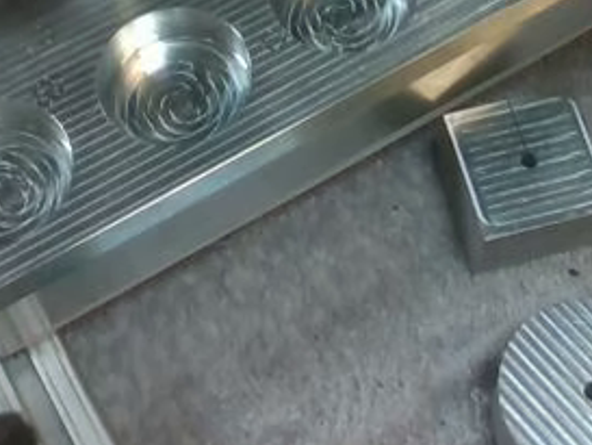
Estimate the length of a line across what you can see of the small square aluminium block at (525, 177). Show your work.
True size ≈ 4.5 cm
Edges: (506, 100), (545, 254)
Size in the image = sqrt((545 - 506)^2 + (254 - 100)^2) = 159 px
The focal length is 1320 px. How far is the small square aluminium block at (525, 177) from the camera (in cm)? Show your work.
Depth = focal length * true size / size in the image = 1320 * 4.5 / 159 = 37.4 cm
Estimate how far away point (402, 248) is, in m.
0.386
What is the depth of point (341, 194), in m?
0.394
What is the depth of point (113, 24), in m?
0.354
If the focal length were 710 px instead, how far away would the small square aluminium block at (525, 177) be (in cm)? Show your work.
Depth = focal length * true size / size in the image = 710 * 4.5 / 159 = 20.1 cm
